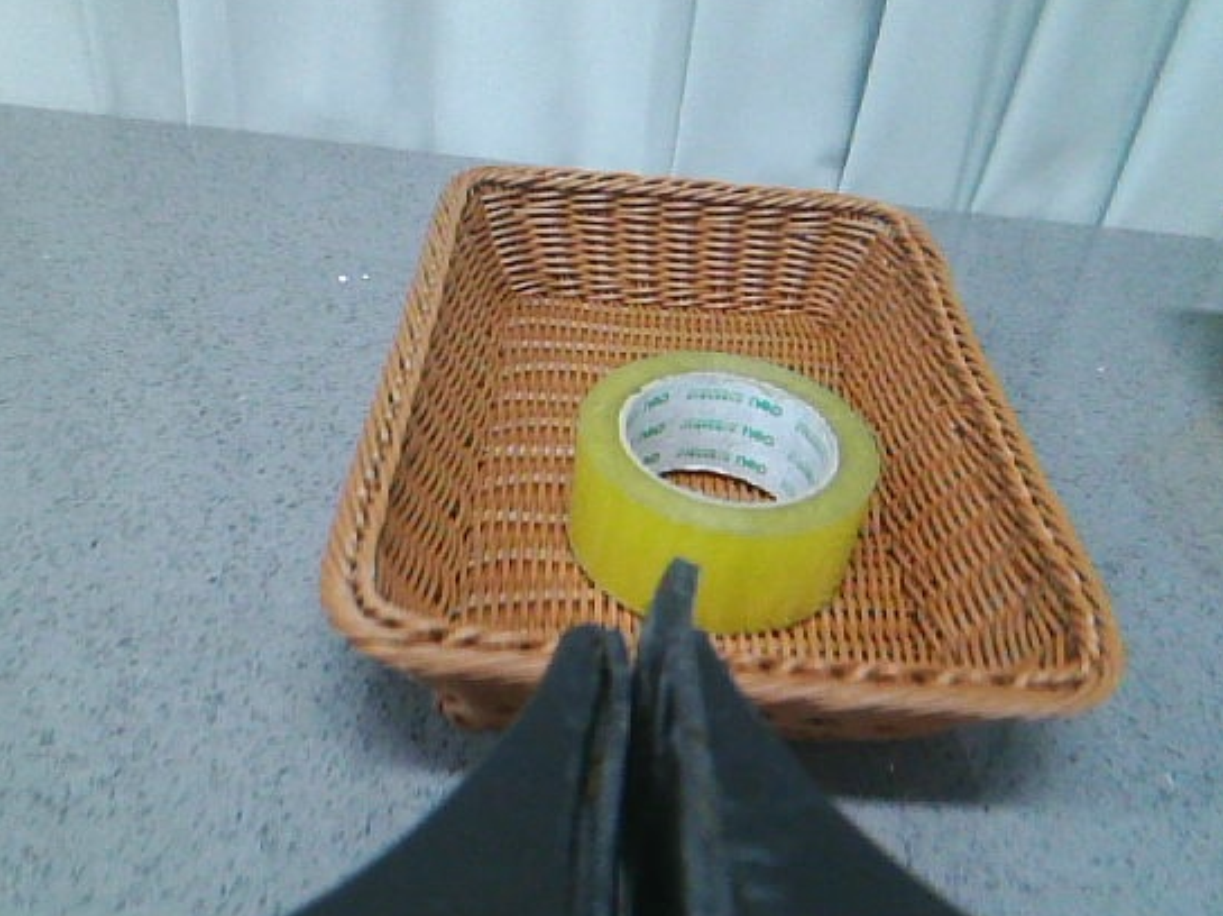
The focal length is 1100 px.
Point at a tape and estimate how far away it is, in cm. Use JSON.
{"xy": [746, 418], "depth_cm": 43.8}
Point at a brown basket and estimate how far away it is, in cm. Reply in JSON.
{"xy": [970, 614], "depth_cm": 39.2}
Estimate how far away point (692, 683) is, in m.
0.101
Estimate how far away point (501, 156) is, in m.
0.738
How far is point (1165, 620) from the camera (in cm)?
44.8
